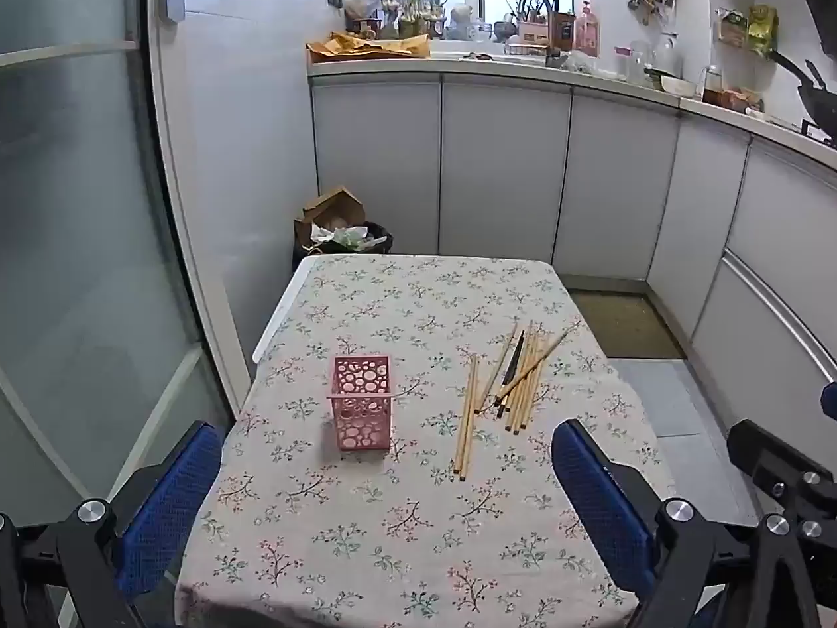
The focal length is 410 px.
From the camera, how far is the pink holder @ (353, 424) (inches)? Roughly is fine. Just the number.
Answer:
19
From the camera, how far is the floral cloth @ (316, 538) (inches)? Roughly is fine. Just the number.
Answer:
15
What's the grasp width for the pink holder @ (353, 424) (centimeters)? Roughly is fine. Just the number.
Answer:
7
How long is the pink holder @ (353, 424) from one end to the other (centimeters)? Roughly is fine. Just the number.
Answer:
12
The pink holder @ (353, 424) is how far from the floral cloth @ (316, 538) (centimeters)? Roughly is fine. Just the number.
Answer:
15
